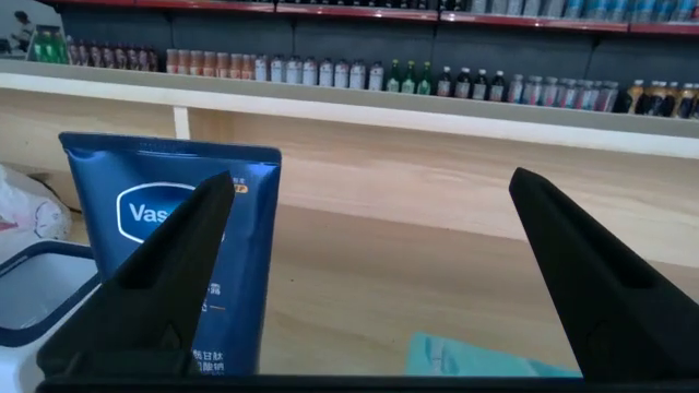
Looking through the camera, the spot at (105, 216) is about 15 cm away.
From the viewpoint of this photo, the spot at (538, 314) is 33 cm away.
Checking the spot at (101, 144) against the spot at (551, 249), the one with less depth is the spot at (551, 249).
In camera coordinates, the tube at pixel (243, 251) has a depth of 15 cm.
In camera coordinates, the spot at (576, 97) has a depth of 157 cm.
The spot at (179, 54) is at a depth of 196 cm.
